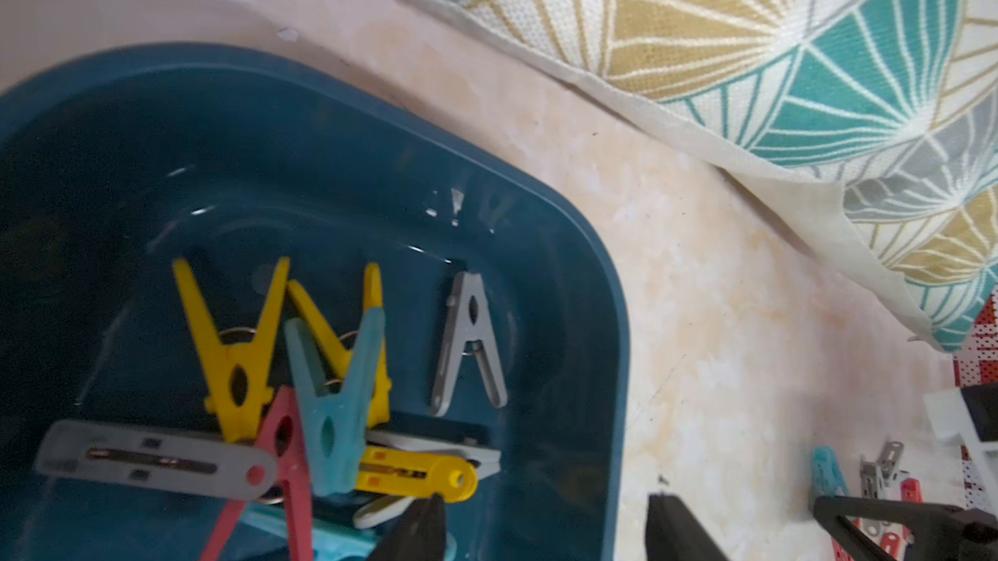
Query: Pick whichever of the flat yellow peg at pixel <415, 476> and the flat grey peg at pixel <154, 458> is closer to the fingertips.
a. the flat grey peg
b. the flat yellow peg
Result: b
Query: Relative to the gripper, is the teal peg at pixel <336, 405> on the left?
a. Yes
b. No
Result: a
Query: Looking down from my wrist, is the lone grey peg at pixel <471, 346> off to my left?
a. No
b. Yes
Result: b
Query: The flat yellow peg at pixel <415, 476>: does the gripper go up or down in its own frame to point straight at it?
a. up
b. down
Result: b
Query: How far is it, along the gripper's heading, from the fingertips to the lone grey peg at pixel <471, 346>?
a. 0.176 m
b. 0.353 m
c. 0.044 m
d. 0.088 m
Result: d
